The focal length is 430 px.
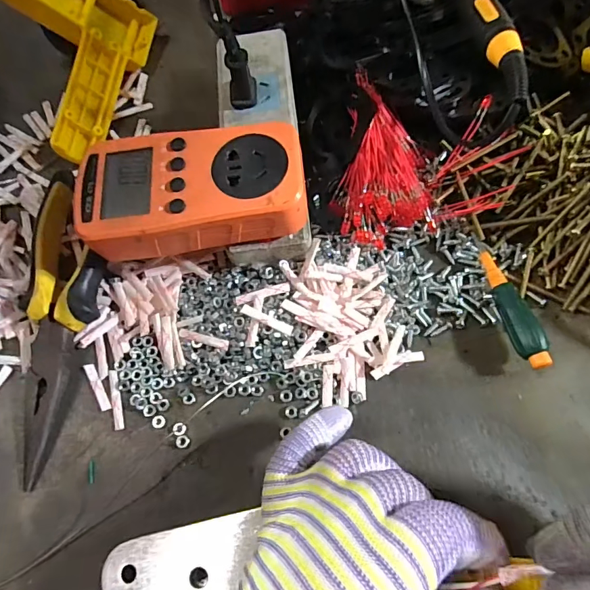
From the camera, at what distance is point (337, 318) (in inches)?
10.08

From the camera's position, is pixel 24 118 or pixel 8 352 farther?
pixel 24 118

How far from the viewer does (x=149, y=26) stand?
349 millimetres

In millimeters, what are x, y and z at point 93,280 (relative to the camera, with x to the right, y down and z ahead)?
(-126, -9, 265)

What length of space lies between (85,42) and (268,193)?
0.21 metres

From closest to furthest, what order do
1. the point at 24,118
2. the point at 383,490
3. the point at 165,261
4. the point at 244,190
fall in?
the point at 383,490
the point at 244,190
the point at 165,261
the point at 24,118

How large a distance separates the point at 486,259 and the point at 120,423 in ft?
0.81

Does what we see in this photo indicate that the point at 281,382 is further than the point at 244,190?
Yes

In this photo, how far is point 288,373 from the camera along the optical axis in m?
0.26

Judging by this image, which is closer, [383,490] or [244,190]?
[383,490]

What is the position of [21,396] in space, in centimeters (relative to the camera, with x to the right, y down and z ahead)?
(-16.3, 6.0, 25.2)

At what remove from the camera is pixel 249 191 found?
0.23m

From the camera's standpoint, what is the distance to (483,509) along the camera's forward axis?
22.9cm

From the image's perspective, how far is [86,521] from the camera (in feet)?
0.76

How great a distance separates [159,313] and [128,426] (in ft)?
0.22

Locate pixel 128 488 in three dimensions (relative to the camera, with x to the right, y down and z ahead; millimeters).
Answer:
(-93, 108, 237)

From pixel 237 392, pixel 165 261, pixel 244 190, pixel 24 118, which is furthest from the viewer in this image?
pixel 24 118

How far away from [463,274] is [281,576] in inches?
7.97

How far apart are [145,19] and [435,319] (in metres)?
0.33

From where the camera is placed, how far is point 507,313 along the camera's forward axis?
254 millimetres

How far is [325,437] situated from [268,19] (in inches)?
13.30

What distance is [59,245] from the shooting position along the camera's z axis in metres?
0.28

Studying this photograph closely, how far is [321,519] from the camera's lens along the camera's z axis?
161mm
